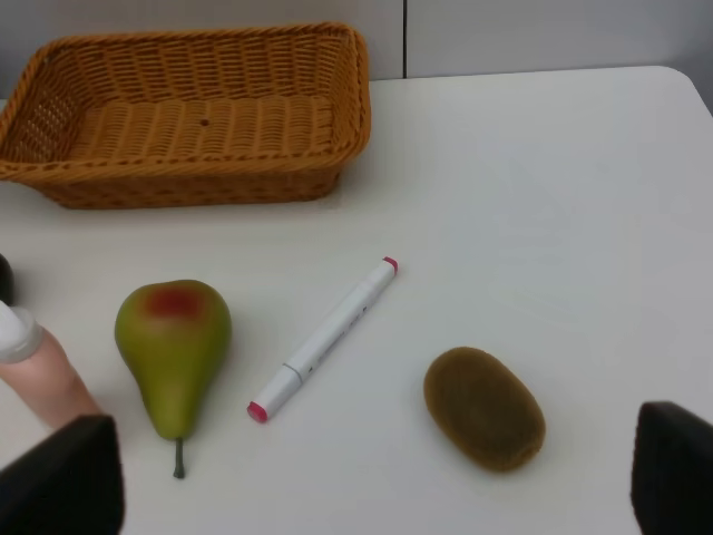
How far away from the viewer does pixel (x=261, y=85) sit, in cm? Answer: about 64.5 centimeters
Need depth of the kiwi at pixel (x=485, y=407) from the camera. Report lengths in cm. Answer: about 37.5 centimeters
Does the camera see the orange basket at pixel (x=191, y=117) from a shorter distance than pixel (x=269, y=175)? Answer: no
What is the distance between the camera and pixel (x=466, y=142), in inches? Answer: about 23.4 inches
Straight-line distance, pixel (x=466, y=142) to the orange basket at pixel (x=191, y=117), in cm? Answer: about 25.8 centimeters
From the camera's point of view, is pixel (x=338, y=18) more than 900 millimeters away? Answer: no
